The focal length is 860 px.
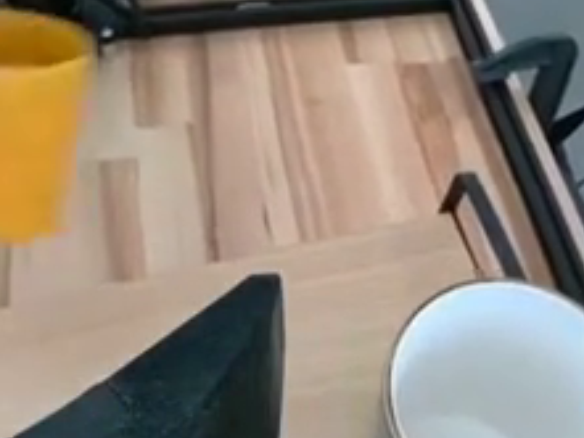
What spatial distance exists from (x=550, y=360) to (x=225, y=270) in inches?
8.05

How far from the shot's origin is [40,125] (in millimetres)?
417

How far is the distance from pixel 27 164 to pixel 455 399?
0.785ft

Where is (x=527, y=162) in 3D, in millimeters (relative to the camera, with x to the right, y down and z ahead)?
(192, -47, 687)

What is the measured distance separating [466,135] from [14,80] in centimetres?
42.3

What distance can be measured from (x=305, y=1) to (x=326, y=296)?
40.1 cm

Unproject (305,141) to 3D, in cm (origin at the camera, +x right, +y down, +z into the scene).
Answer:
(1.2, -6.5, 70.7)

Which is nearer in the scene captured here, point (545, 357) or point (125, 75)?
point (545, 357)

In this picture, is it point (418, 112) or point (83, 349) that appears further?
point (418, 112)

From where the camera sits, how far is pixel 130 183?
67.6 cm

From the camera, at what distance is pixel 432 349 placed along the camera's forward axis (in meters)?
0.32

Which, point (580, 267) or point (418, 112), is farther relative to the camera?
point (418, 112)

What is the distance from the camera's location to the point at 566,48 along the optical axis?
72.6 centimetres

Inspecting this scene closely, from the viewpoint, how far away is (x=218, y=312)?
0.10 metres

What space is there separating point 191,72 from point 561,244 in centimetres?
34.0

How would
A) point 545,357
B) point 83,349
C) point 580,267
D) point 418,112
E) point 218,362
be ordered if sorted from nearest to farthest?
1. point 218,362
2. point 545,357
3. point 83,349
4. point 580,267
5. point 418,112

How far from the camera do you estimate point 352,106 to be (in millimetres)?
730

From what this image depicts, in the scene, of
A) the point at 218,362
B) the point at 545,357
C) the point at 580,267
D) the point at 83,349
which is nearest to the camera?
the point at 218,362

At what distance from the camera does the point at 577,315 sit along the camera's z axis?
1.069 feet

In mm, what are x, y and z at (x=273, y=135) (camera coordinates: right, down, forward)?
(-14, -69, 710)

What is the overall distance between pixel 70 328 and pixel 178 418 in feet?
1.29

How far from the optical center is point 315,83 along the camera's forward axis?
0.74m

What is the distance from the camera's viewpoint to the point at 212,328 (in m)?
0.09
